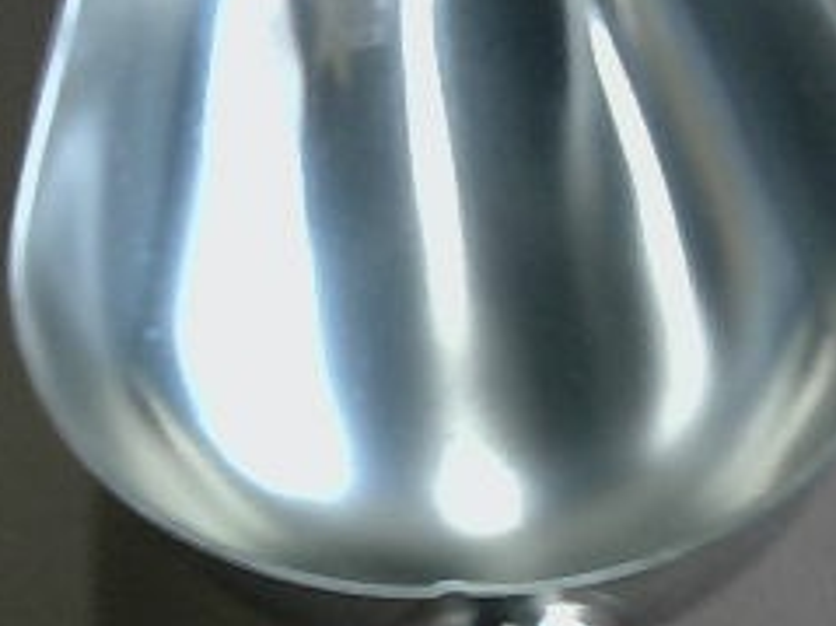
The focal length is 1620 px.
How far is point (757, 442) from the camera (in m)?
0.186
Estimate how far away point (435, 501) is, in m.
0.186
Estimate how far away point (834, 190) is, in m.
0.196
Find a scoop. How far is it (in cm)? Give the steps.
Location: (459, 229)
Endpoints: (46, 405), (744, 556)
Size in the image = sqrt((744 - 46)^2 + (556 - 405)^2) = 714 px
True size ≈ 8.0 cm
Depth = focal length * true size / size in the image = 1620 * 8.0 / 714 = 18.2 cm
